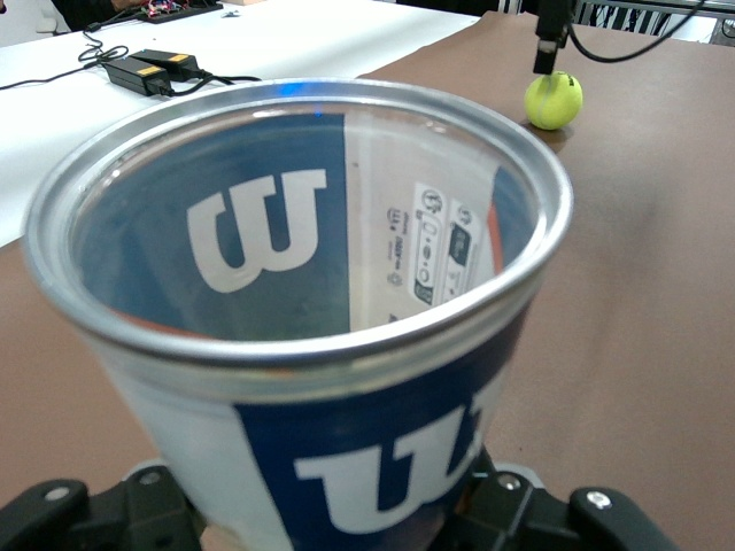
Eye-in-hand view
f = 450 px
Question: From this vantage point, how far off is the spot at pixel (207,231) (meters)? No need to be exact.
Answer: The spot at pixel (207,231) sits about 0.13 m away.

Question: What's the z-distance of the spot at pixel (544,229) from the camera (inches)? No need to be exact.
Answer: Depth: 3 in.

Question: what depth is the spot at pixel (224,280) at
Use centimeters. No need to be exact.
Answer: I'd estimate 14 cm.

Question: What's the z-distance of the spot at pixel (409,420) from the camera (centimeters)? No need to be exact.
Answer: Maybe 7 cm.

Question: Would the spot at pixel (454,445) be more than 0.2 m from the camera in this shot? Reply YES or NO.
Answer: NO

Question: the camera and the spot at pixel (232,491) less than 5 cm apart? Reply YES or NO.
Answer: NO

